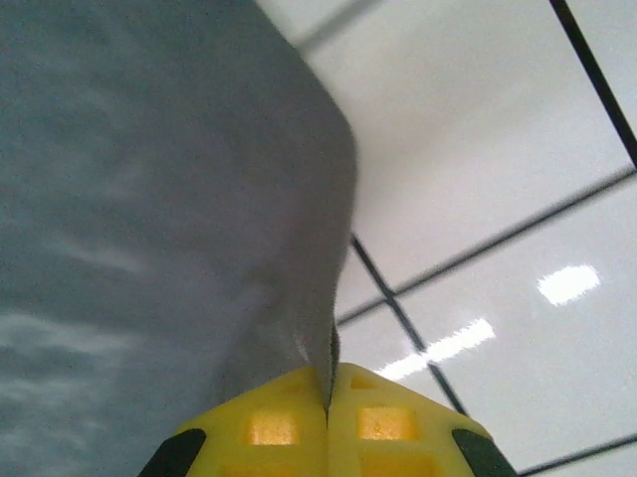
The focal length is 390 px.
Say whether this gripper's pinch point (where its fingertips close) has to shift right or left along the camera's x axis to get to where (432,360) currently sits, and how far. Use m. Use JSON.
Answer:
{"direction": "right", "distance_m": 0.046}

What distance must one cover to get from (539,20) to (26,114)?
0.204m

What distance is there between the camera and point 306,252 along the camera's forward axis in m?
0.163

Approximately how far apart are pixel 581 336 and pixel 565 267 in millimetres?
29

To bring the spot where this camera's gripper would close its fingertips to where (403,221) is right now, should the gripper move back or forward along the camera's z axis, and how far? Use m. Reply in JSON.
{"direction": "forward", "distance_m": 0.060}

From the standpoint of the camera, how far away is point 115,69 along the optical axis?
0.513ft

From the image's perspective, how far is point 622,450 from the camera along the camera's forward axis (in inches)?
6.33

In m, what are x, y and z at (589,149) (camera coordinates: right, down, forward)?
(0.095, -0.033, 0.136)

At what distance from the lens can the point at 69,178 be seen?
17.2cm

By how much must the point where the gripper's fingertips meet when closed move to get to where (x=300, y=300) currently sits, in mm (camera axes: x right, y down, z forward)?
(-10, -10, 74)

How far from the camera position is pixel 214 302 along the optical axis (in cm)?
17.5

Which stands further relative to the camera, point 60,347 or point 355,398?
point 60,347

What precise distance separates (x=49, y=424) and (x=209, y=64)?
0.202 m

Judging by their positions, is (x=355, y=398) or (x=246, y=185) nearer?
(x=355, y=398)

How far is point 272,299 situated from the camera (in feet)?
0.556

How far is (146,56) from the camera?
0.501 ft

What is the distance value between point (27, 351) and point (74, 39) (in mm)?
151

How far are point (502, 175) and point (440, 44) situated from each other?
2.02 inches

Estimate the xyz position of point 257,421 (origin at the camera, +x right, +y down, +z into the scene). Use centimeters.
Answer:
(-1.1, 3.2, 6.9)

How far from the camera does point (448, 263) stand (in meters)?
0.154

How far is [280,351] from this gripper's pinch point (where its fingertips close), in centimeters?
8.4

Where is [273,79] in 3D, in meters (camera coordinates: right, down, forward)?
(-0.017, -0.062, 0.147)

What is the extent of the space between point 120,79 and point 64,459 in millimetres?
200

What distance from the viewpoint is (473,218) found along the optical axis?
0.148 metres

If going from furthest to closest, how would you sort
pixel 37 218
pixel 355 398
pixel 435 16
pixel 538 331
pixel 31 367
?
pixel 31 367 > pixel 37 218 > pixel 538 331 > pixel 435 16 > pixel 355 398

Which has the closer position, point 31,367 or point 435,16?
point 435,16

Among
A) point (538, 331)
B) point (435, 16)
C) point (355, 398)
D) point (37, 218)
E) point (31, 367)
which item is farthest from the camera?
point (31, 367)
